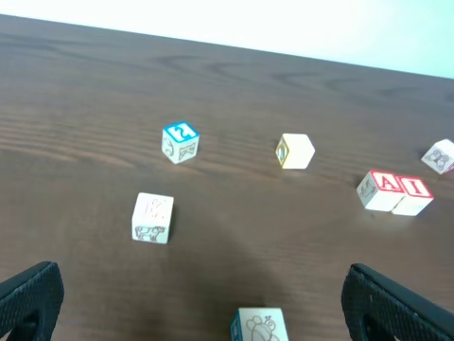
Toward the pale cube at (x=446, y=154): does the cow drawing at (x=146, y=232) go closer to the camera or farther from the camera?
Farther.

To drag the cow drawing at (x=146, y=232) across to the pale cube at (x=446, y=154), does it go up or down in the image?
Up.

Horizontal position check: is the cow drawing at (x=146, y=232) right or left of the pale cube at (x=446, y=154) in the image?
Left.

